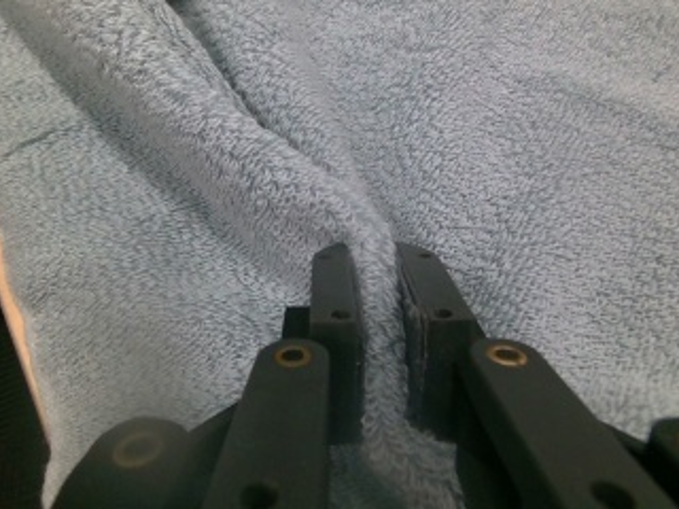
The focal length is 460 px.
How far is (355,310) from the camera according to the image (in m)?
0.080

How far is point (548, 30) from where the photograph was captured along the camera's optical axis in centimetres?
16.8

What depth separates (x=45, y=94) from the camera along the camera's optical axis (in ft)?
0.510

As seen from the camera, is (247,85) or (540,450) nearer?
(540,450)

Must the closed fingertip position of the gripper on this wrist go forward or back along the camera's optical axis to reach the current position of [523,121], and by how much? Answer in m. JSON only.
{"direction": "forward", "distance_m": 0.039}

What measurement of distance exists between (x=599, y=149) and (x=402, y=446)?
0.359 feet

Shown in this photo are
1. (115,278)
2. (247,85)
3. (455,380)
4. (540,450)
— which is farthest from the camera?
(247,85)

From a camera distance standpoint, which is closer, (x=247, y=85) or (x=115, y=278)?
(x=115, y=278)

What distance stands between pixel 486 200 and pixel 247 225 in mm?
67

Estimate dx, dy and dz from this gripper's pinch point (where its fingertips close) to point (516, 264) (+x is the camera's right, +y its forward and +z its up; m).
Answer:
(0.038, 0.003, 0.006)

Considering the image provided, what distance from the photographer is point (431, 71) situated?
0.166m

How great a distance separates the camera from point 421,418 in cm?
8.2

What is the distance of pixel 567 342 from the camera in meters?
0.103

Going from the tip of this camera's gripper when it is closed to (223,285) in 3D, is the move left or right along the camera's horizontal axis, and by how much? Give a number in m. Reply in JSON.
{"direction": "left", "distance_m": 0.036}

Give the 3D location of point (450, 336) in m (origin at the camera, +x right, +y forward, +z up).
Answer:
(0.019, 0.078, -0.014)

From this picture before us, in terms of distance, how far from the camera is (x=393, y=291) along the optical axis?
97 mm

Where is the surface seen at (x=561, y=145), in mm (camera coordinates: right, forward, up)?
(68, 143, 34)

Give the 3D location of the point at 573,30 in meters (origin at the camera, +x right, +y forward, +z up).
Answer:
(0.085, 0.167, 0.081)

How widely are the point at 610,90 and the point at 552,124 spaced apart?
0.023 metres

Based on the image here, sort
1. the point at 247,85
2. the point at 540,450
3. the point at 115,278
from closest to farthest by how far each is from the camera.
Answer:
the point at 540,450 → the point at 115,278 → the point at 247,85

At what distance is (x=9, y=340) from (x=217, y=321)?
0.134m

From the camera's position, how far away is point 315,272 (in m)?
0.093

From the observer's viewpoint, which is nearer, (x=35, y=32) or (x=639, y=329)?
(x=639, y=329)

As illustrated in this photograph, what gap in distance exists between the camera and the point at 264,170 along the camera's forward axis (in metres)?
0.115

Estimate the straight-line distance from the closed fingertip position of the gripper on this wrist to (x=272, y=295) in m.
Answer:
0.023

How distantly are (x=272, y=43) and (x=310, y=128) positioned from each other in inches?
1.74
